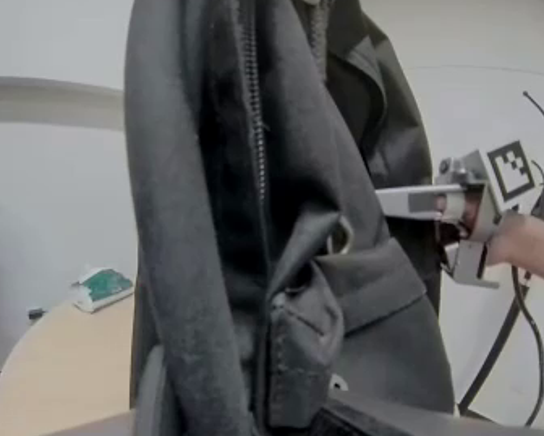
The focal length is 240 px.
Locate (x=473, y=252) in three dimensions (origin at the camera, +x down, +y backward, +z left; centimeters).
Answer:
(2.4, -20.1, -19.8)

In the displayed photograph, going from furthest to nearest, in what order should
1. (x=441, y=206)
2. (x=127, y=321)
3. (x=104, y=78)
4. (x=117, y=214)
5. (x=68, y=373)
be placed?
(x=117, y=214)
(x=104, y=78)
(x=127, y=321)
(x=68, y=373)
(x=441, y=206)

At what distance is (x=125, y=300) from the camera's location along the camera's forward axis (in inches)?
22.73

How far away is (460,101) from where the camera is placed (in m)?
1.168

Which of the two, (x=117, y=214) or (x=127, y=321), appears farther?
(x=117, y=214)

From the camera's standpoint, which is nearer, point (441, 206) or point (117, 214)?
point (441, 206)

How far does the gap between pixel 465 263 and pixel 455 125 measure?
4.623 feet

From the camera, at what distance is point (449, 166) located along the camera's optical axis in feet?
0.802

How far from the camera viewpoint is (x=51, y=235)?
910mm

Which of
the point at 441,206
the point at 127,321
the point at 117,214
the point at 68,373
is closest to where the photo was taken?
the point at 441,206

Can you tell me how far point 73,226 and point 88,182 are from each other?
223 millimetres

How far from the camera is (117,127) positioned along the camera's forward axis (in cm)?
109.7

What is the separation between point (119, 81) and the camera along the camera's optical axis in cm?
93.6

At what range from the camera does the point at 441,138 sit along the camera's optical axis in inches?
48.64

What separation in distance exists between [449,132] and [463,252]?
138.7 centimetres

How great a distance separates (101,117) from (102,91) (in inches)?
5.46

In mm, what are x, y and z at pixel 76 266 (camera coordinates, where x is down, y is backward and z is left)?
(202, -1006, 981)

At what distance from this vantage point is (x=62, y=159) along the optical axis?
92.8 cm

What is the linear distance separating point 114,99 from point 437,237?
4.530 ft

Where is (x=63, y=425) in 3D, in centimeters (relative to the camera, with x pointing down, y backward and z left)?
(26.6, -18.9, 28.9)

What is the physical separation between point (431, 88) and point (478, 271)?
59.36 inches

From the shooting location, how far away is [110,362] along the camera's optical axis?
1.110ft
